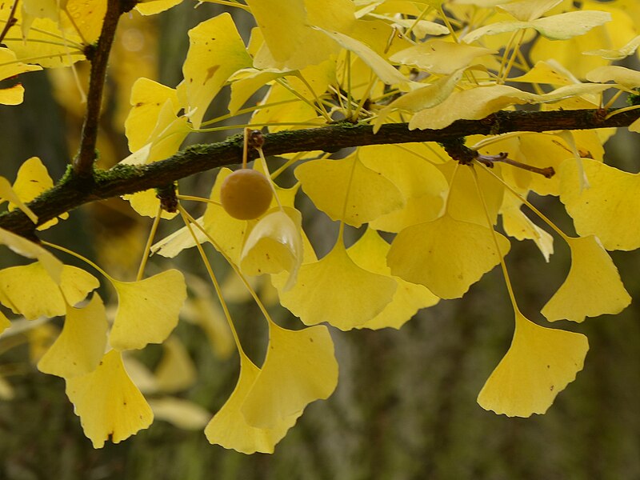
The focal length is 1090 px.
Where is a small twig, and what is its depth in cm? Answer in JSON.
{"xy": [514, 162], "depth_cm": 54.1}
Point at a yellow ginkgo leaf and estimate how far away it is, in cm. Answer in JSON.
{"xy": [547, 25], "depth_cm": 49.3}
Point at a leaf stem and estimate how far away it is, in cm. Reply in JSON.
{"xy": [494, 241], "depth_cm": 55.0}
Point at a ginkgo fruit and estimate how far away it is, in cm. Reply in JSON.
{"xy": [246, 194], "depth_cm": 48.1}
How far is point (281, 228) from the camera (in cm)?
45.2
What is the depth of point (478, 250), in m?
0.55
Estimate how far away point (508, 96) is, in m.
0.46
